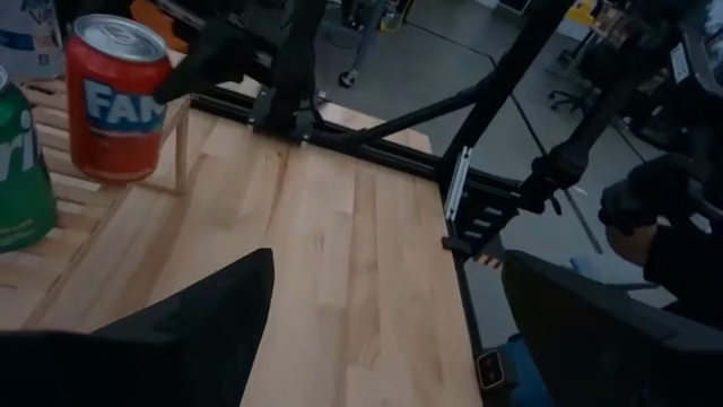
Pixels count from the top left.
In the camera image, with column numbers increasing leftward, does the green aluminium can near (28, 215) have a larger or smaller column number than the gripper? Format: JSON

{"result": "larger"}

Suppose the image is mirrored top-to-bottom; is the green aluminium can near (28, 215) then positioned higher in it than the slim can near (116, 54)? Format: JSON

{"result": "yes"}

Compared with the left side of the image, does the right side show more or less of the green aluminium can near (28, 215)? Format: JSON

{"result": "less"}

Measuring distance in pixels from the image's bottom edge, which of the slim can near (116, 54) or the green aluminium can near (28, 215) is farther? Format: JSON

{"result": "the slim can"}

